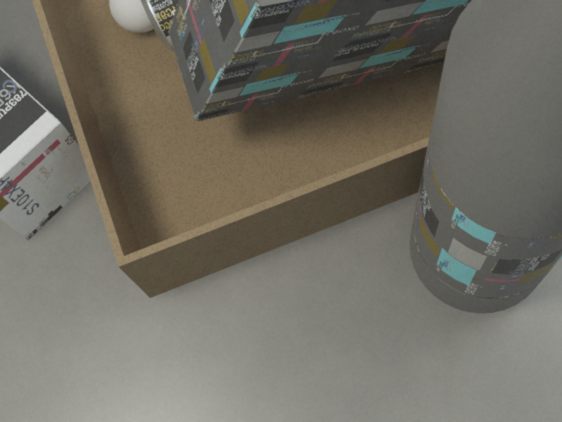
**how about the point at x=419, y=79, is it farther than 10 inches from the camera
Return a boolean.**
true

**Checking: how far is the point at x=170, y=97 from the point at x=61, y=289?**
6 inches

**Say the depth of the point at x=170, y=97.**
23 inches

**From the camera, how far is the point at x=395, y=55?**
19 inches

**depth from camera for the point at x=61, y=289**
21 inches

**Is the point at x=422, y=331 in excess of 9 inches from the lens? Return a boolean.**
true

